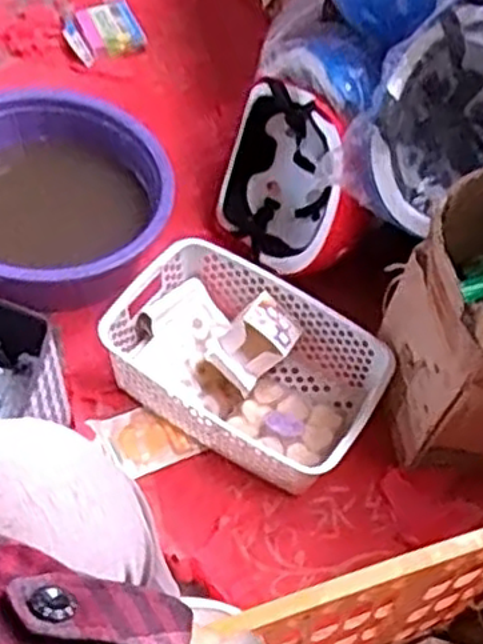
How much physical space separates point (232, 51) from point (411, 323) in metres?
0.60

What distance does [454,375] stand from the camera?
774 mm

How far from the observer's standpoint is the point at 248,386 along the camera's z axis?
3.088ft

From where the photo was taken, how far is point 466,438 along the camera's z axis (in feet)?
2.77

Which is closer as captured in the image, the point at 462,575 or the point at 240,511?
the point at 462,575

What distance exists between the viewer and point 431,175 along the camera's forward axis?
92.6 centimetres

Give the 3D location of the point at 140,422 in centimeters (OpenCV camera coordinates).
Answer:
(-11.6, 11.8, 94.4)

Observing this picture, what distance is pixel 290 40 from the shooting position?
3.353 ft

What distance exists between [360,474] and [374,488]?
23mm

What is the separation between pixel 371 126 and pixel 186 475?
421 millimetres

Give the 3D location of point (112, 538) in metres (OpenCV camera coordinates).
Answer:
(-0.063, 0.106, 0.391)

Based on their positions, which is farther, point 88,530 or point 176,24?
point 176,24

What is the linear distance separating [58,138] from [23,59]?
0.26 metres

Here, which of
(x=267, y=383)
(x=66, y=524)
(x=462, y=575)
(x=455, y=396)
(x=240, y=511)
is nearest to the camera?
(x=66, y=524)

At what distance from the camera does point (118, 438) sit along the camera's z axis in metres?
0.92

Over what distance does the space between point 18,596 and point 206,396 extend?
25.80 inches

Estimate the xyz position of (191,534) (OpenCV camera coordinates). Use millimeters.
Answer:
(-54, 228, 854)

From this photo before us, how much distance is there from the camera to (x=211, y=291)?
1029 mm

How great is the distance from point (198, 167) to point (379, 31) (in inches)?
14.07

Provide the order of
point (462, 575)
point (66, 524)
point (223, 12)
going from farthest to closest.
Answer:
1. point (223, 12)
2. point (462, 575)
3. point (66, 524)

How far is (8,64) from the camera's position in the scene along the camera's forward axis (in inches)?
51.67

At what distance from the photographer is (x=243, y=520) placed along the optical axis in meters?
0.87
